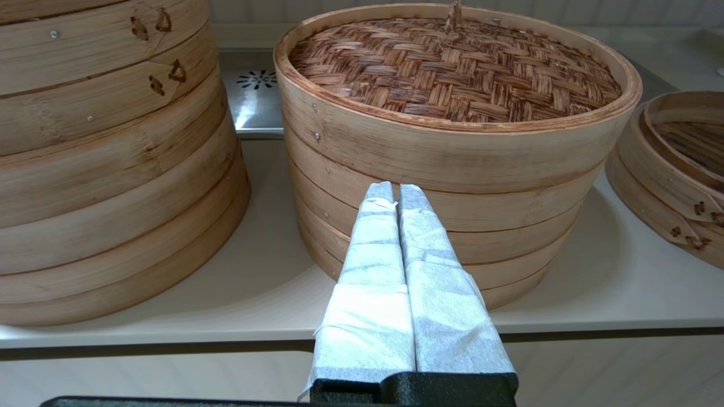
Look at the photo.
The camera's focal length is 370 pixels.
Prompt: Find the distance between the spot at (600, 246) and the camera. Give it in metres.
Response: The depth is 0.356 metres.

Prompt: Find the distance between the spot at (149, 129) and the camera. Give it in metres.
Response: The depth is 0.243 metres.

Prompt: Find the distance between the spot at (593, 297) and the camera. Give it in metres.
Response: The depth is 0.320 metres.

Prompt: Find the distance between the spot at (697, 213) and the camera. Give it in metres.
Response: The depth is 0.332 metres.

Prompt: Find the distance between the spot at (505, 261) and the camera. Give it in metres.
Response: The depth is 0.269 metres.

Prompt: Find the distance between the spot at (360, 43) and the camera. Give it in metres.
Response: The depth is 0.287 metres.

